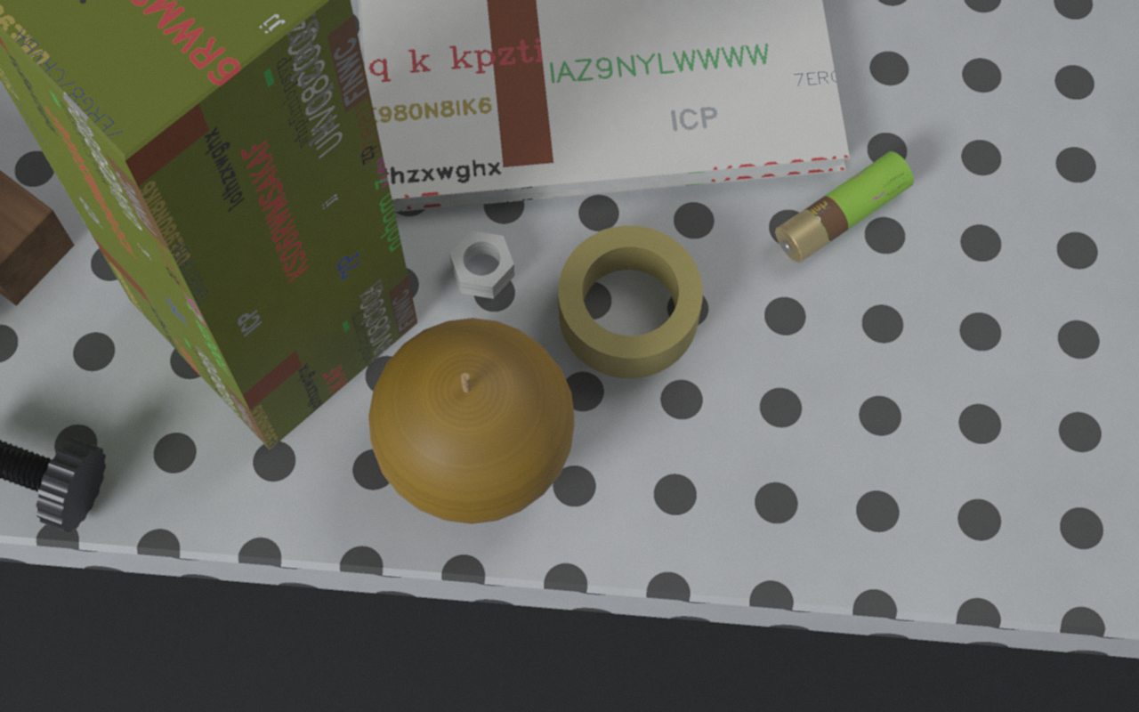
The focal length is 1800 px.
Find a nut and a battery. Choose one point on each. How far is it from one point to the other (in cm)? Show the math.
Nut: at (481, 246), depth ≈ 61.5 cm
Battery: at (844, 206), depth ≈ 61.1 cm
Offset across the image ≈ 12.4 cm
Depth offset = 61.5 - 61.1 = 0.4 cm
Total distance = sqrt(offset across the image^2 + depth offset^2) = sqrt(12.4^2 + 0.4^2) = 12.4 cm
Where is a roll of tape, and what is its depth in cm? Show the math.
Location: (640, 257)
Opposite edges: (630, 225), (630, 377)
Apparent size = 377 - 225 = 152 px
True size ≈ 5.1 cm
Depth = focal length * true size / apparent size = 1800 * 5.1 / 152 = 60.4 cm
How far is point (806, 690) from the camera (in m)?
1.35
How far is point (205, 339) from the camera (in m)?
0.52
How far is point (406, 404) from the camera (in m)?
0.54
